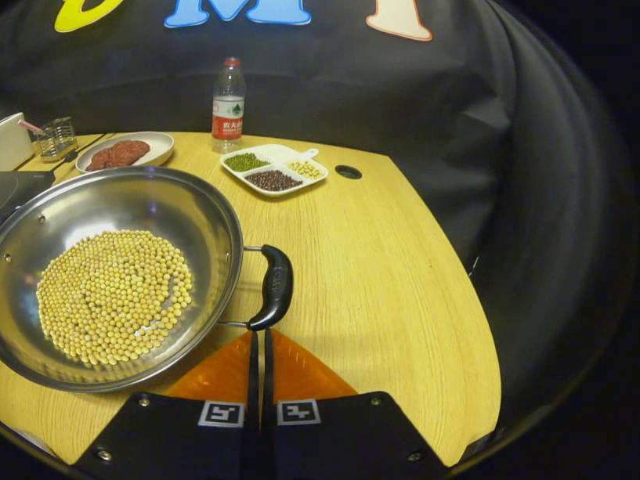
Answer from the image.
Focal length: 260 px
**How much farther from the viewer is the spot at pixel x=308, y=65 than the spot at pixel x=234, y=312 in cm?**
22.4cm

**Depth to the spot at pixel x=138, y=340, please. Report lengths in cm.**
14.1cm

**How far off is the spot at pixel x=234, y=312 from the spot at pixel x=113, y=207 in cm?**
19.5cm

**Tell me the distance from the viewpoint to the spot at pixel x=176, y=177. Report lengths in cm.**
22.1cm

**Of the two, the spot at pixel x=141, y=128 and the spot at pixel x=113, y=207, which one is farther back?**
the spot at pixel x=141, y=128

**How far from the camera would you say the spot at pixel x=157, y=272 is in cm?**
19.2cm

